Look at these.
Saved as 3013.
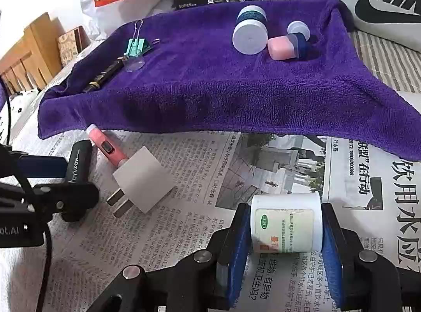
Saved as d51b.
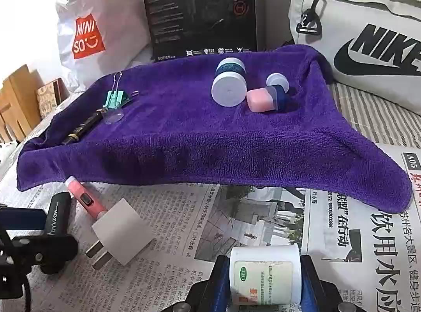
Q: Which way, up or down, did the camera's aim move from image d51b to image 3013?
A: Down
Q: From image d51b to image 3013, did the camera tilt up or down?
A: Down
